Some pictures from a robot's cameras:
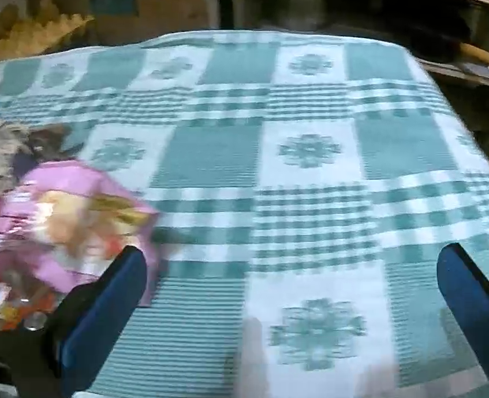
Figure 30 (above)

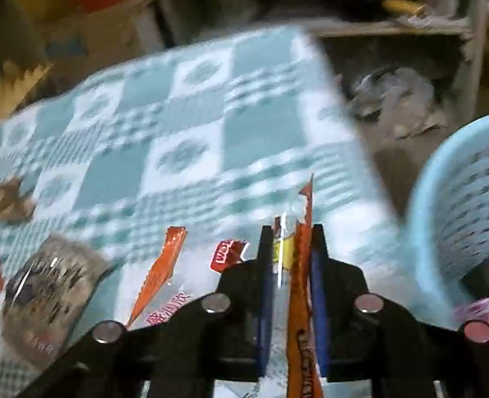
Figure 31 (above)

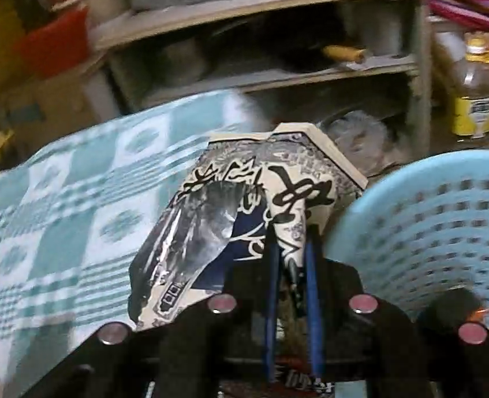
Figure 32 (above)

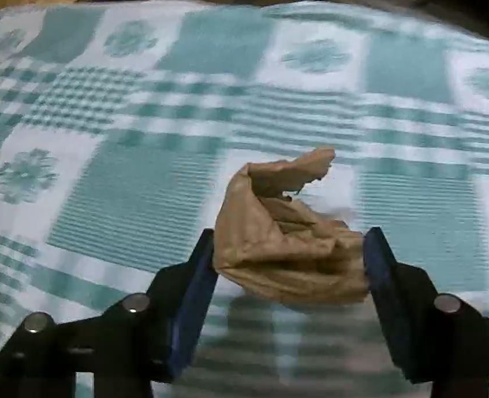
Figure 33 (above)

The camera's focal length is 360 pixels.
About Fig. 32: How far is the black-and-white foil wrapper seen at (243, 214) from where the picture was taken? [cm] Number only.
13.1

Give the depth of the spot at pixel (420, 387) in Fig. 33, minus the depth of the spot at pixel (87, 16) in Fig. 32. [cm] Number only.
-63.5

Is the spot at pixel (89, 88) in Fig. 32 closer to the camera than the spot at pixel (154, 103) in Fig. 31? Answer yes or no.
no

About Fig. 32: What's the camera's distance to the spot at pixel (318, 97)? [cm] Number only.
98.4

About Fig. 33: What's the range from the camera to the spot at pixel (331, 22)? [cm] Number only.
27.0

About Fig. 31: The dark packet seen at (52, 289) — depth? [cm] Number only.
25.1

